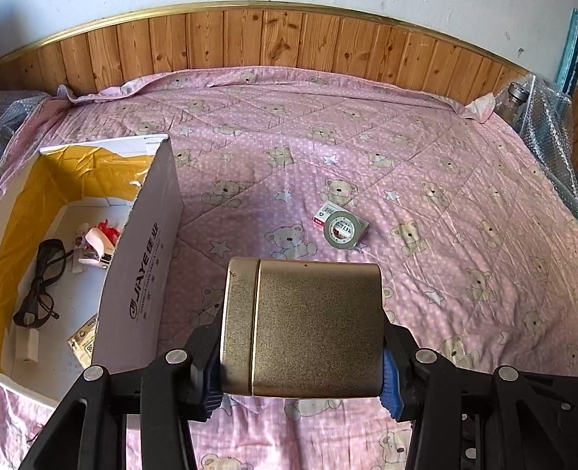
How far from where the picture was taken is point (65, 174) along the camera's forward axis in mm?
331

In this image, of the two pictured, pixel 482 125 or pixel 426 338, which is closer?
pixel 426 338

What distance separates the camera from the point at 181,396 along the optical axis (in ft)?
0.214

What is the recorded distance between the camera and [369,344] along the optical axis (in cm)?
8.4

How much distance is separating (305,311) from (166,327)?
0.853ft

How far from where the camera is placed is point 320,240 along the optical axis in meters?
0.388

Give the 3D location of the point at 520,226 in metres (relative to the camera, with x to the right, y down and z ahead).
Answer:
(0.455, -0.013, 0.440)

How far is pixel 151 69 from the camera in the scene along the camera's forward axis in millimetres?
594

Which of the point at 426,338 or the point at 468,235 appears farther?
the point at 468,235

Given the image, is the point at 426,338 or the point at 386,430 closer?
the point at 386,430

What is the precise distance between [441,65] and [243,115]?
57.9cm

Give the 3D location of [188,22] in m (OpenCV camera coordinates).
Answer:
(-0.242, -0.494, 0.517)

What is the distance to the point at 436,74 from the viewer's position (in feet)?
2.181

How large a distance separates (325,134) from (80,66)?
68.2 centimetres

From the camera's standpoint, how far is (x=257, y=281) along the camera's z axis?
92 mm

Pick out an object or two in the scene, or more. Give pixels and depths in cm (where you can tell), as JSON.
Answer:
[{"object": "small red-and-white packet", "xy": [322, 217], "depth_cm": 39.3}, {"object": "gold tin", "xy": [308, 326], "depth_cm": 8.6}, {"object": "sachet", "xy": [83, 342], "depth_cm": 23.7}, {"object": "bed", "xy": [466, 207], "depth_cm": 45.3}, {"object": "small white block", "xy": [27, 345]}]

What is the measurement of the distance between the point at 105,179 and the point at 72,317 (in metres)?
0.197

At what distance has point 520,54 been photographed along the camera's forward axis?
58.0 centimetres
